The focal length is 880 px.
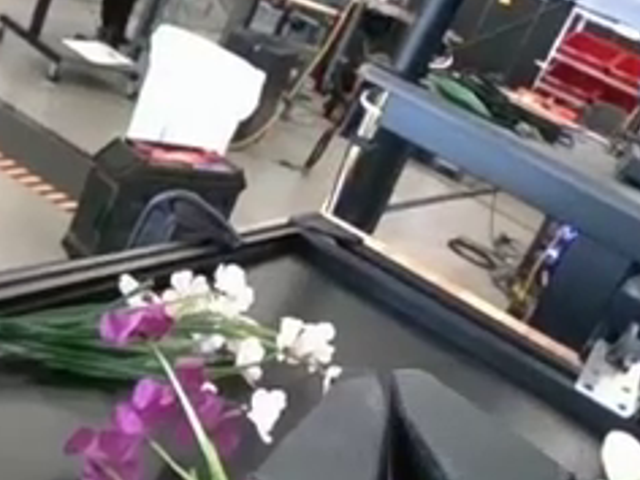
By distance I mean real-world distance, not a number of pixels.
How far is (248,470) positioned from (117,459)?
3.14 inches

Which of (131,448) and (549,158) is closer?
(131,448)

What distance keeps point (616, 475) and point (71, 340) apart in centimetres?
38.7

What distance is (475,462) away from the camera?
7.8 centimetres

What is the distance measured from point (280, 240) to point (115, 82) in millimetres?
4180

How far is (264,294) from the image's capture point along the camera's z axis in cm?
67.5

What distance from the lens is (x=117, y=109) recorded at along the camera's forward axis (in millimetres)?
4339

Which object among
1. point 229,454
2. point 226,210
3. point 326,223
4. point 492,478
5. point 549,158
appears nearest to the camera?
point 492,478

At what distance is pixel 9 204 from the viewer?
9.145ft

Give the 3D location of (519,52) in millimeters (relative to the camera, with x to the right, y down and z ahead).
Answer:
(1223, -1149, 5433)

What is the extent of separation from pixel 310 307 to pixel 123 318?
0.312 m

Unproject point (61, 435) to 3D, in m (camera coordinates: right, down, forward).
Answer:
(-0.120, 0.090, 0.403)

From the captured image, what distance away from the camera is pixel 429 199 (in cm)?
488.3

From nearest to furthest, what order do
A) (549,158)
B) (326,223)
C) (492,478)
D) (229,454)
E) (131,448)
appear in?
(492,478) < (131,448) < (229,454) < (326,223) < (549,158)

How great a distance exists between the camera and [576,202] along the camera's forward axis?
1.063 metres

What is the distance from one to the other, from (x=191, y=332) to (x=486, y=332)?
34.6 centimetres

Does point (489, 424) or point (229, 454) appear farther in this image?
point (229, 454)

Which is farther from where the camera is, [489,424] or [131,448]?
[131,448]

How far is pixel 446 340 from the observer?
2.497 ft

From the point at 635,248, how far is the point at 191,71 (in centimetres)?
248.9

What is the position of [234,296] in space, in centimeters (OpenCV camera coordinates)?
(-5.4, 3.6, 55.4)

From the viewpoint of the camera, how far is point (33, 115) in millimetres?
3692

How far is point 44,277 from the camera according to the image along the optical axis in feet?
1.657
